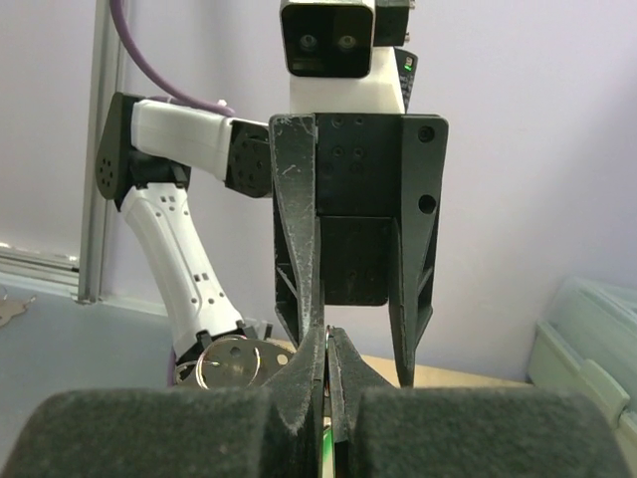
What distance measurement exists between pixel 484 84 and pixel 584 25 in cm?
16.8

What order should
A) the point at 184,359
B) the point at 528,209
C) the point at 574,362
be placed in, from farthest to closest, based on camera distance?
1. the point at 528,209
2. the point at 574,362
3. the point at 184,359

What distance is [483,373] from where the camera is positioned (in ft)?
2.666

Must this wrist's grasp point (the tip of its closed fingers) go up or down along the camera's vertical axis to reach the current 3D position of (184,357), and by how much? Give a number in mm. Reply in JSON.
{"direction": "down", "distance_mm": 93}

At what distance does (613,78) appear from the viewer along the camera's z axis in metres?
0.658

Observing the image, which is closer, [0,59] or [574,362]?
[574,362]

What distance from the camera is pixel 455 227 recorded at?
2.441ft

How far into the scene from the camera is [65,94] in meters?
0.760

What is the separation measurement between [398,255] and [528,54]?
0.619 m

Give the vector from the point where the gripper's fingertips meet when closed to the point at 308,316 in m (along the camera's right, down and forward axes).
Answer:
(-0.007, 0.002, 0.021)

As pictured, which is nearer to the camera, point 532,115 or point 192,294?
point 192,294

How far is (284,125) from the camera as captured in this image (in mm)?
200

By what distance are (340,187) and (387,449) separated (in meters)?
0.185

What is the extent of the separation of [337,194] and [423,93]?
20.64 inches

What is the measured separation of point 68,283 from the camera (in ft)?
2.512

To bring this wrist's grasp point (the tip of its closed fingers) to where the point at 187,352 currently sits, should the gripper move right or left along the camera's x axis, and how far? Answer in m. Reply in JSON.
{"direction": "left", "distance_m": 0.136}

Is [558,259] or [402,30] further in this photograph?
[558,259]

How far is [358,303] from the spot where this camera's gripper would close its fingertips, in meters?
0.088

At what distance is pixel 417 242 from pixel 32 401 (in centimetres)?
52.5

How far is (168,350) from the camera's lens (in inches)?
25.61

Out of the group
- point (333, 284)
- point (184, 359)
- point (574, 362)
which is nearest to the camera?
point (333, 284)

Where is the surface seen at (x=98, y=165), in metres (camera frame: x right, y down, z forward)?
(-0.257, -0.085, 0.511)

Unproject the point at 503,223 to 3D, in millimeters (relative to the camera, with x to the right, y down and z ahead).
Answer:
(318, -26, 731)

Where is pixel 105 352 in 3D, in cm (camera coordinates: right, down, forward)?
(-30.0, 15.9, 61.4)

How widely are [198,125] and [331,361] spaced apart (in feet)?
1.122

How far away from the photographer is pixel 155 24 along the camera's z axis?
64.2cm

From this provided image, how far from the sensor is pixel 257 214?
2.374 ft
